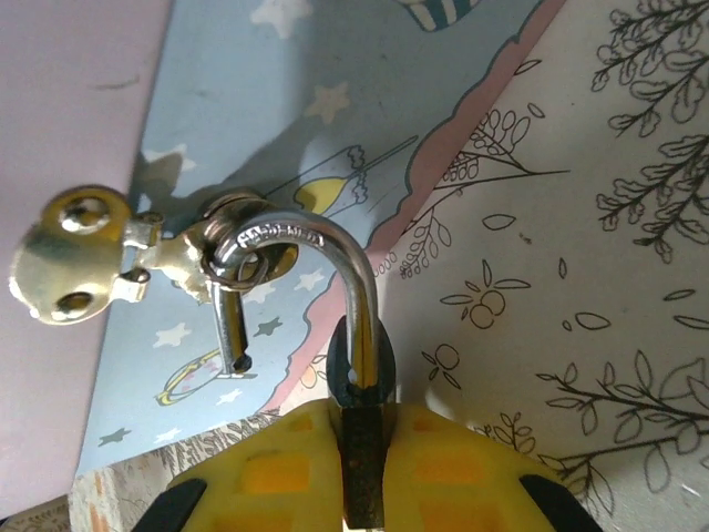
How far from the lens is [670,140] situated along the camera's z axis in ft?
0.201

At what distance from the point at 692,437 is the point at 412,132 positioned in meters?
0.063

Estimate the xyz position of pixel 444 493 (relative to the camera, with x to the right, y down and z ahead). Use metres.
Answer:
(0.012, 0.032, 0.060)

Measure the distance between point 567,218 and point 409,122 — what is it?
1.23 inches

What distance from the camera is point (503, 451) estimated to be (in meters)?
0.071

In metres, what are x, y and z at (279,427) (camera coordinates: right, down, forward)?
(-0.015, 0.030, 0.081)

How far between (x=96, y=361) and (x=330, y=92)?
0.214 feet

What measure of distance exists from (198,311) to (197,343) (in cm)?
1.1

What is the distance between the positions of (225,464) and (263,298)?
34 millimetres

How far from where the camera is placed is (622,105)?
0.065m

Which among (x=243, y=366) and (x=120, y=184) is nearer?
(x=120, y=184)

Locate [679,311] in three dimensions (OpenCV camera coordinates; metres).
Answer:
(0.047, 0.007, 0.062)

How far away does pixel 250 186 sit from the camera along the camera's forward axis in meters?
0.067

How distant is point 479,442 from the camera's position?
0.073m

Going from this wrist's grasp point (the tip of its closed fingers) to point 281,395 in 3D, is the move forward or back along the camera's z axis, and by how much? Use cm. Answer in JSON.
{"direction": "forward", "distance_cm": 4.2}

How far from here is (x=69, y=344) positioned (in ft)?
0.241

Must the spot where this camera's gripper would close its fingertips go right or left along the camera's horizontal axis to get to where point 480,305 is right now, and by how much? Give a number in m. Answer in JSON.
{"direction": "right", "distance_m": 0.023}

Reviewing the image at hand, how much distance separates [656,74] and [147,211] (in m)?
0.075

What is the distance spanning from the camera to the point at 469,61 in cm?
7.0

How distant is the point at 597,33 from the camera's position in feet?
0.220

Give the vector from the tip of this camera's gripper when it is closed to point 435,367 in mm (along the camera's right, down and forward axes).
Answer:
(16, -13, 2)

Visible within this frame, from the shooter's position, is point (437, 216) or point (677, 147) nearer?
point (677, 147)

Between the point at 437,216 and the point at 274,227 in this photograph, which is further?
the point at 437,216

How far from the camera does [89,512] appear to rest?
394 millimetres

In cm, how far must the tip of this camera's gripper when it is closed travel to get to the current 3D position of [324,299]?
3.1
